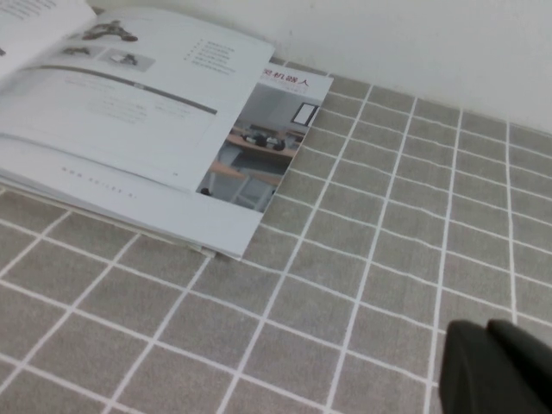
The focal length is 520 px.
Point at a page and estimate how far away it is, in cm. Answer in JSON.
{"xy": [142, 94], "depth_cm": 43.1}
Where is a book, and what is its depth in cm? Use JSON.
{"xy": [142, 121], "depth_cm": 40.3}
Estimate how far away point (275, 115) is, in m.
0.46
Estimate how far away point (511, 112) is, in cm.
54.4
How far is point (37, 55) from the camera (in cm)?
47.8
